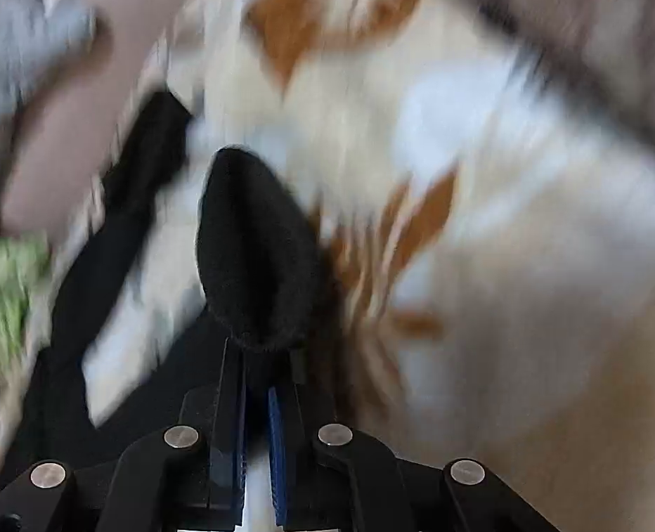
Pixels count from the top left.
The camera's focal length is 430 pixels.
The depth of pixel column 417, row 106 is 5.6 inches.
From the camera's viewpoint, the closer of pixel column 417, row 396 and pixel column 606, row 329 is pixel column 606, row 329.
The range from the camera to pixel column 493, row 320 is 4.4 inches.
